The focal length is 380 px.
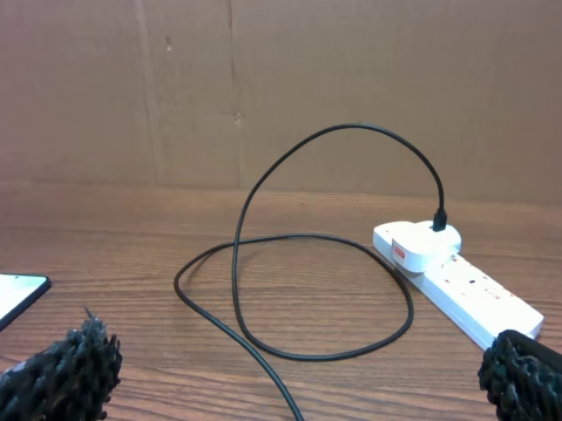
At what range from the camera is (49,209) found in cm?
60.2

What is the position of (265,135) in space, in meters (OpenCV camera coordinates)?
(-0.022, -0.118, 0.603)

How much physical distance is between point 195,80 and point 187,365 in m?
0.422

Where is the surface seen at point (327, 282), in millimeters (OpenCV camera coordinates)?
(52, 77, 410)

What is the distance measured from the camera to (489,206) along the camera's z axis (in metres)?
0.558

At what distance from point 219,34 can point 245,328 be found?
416 millimetres

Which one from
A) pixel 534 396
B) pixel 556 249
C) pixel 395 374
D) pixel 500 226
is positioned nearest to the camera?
pixel 534 396

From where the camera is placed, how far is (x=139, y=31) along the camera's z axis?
568 millimetres

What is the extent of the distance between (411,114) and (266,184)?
25.4cm

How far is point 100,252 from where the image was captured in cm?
48.4

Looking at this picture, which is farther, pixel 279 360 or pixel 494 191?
pixel 494 191

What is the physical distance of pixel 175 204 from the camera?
23.70 inches

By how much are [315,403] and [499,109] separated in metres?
0.478

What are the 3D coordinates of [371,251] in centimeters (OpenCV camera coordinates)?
(11.2, 5.0, 46.1)

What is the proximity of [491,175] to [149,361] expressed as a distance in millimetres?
531

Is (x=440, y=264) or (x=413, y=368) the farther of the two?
(x=440, y=264)

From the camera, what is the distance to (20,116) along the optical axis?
662 millimetres

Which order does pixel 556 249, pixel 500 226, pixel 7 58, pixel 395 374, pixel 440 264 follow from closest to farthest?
pixel 395 374 < pixel 440 264 < pixel 556 249 < pixel 500 226 < pixel 7 58

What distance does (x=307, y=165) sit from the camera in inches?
24.16

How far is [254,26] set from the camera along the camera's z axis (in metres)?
0.538

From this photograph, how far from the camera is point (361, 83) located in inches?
21.43

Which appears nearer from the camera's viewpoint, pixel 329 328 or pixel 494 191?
pixel 329 328

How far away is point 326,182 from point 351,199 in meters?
0.051
